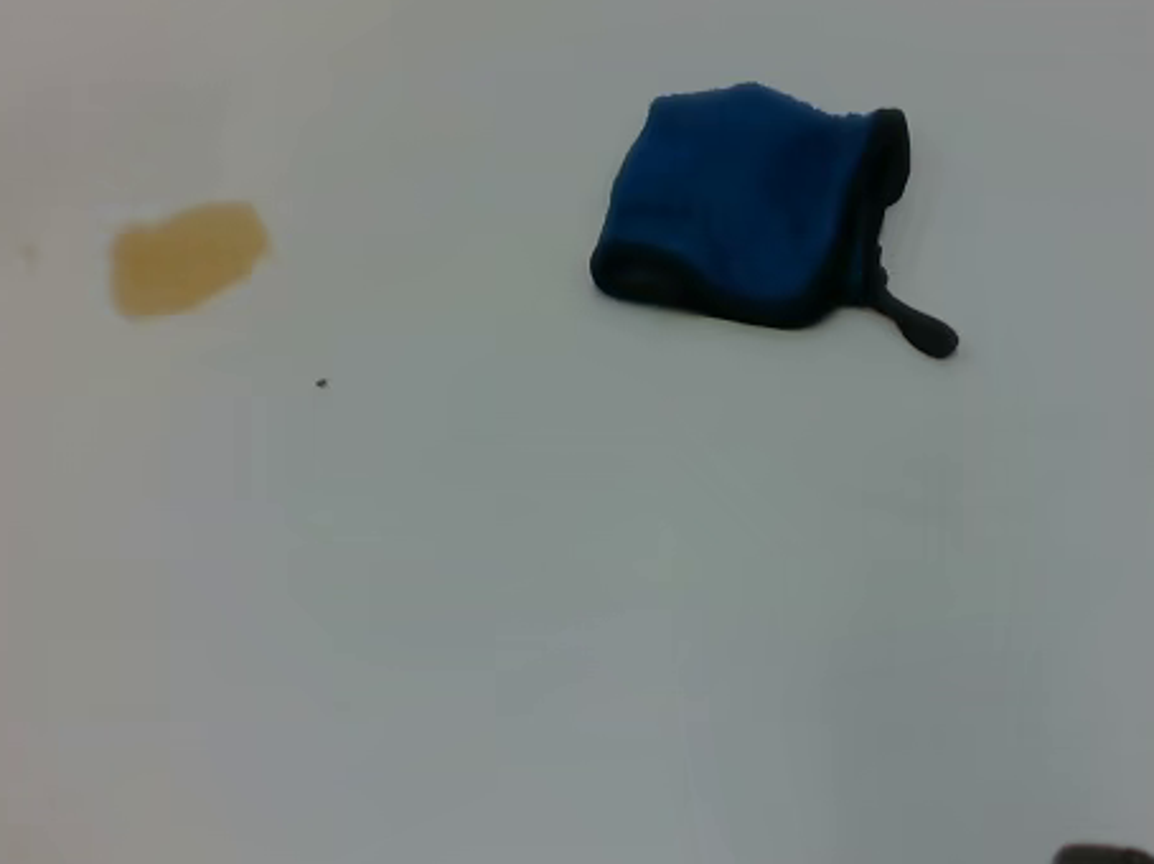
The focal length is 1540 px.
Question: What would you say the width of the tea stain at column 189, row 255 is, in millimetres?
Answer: 67mm

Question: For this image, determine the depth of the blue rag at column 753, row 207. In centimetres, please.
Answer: 62.4cm

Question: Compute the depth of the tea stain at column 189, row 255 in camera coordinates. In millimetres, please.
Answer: 644mm

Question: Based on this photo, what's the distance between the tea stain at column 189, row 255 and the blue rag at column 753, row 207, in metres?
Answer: 0.234m

